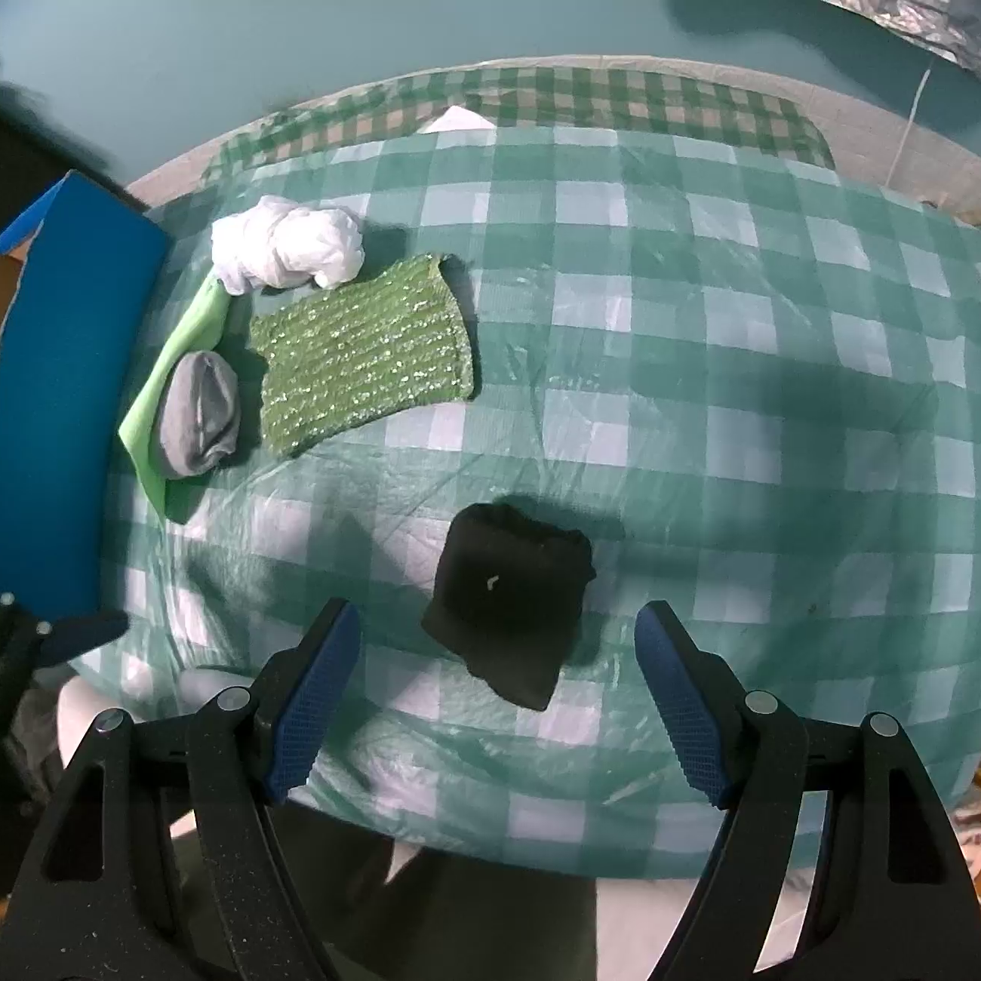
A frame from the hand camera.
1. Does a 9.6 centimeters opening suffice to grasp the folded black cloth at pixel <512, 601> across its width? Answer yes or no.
yes
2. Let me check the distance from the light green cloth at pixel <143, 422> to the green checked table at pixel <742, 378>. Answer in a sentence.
I'd say 27.1 centimeters.
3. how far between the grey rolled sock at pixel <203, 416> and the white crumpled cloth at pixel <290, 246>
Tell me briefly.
8.7 centimeters or so.
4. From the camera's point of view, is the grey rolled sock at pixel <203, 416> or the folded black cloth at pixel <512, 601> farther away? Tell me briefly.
Looks like the grey rolled sock.
